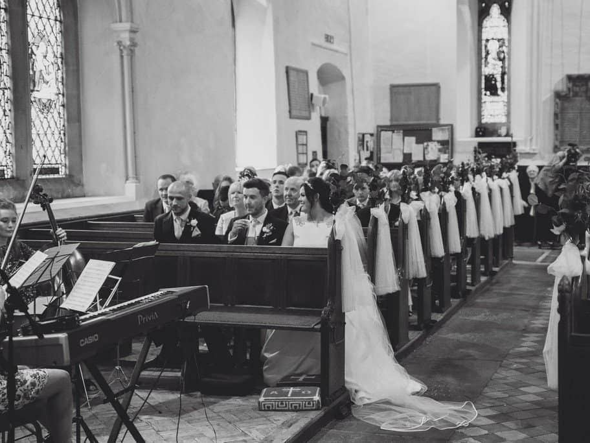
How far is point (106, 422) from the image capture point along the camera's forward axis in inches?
186

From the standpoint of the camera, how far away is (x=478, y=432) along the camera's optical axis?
15.2 feet

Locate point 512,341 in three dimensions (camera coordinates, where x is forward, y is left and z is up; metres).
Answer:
(7.05, -1.88, -1.04)

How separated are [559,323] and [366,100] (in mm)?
13890

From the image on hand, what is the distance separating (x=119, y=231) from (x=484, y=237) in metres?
4.68

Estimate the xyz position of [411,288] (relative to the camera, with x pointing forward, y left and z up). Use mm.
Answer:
(8657, -1239, -709)

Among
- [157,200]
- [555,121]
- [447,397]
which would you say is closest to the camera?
[447,397]

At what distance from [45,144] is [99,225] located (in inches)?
60.3

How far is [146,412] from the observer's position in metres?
4.94

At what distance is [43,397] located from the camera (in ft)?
10.9

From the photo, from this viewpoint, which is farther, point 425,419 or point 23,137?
point 23,137

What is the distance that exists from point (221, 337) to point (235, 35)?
8508mm

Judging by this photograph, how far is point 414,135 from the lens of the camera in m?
17.1

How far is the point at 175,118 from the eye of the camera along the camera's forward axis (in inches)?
407

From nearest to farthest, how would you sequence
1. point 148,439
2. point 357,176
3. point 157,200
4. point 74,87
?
point 148,439 < point 357,176 < point 157,200 < point 74,87

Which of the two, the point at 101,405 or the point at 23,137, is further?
the point at 23,137

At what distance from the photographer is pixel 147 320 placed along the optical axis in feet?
10.5

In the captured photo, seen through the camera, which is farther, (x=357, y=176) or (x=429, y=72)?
(x=429, y=72)

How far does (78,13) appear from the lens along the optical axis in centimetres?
941

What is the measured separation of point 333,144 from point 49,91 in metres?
7.99

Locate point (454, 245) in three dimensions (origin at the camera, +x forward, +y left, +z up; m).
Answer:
(8.02, -1.57, -0.24)

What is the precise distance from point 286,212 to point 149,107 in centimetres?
391

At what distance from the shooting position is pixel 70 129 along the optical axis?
30.9 ft
